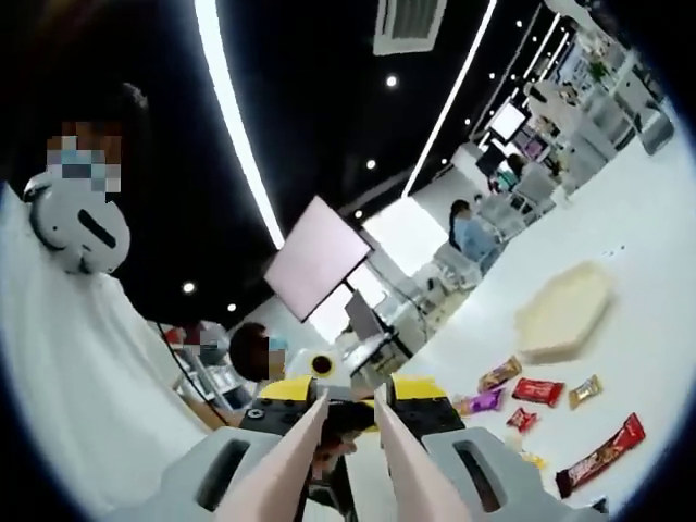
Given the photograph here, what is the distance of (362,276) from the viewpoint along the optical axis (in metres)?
5.208

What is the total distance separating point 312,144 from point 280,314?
3.494m

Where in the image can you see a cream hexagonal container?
[567,315]

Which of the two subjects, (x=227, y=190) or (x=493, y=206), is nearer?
(x=493, y=206)

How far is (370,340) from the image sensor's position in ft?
3.624

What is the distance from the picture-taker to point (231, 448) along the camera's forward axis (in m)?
0.046

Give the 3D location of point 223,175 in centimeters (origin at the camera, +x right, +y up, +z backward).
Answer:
(-150.2, 109.7, -222.6)

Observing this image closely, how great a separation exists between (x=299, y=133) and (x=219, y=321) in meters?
4.234

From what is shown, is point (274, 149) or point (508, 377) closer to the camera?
point (508, 377)

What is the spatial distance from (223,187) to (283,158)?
853 mm

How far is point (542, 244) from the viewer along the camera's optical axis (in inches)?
23.35

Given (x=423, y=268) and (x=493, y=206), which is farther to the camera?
(x=423, y=268)

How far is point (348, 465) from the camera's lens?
36.5cm

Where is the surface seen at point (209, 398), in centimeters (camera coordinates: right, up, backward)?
(-130.1, -117.6, -155.7)

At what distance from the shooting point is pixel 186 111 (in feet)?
4.266

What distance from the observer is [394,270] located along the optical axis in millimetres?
5244

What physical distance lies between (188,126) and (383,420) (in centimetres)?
251.8

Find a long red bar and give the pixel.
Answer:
[598,457]

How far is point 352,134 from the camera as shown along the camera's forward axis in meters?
3.020
